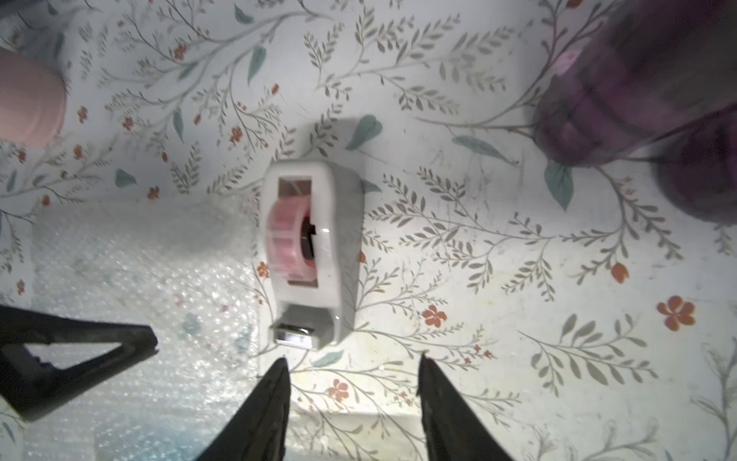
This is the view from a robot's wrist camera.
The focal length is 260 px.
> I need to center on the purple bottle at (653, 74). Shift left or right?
right
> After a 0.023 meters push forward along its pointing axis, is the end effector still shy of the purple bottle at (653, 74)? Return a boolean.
true
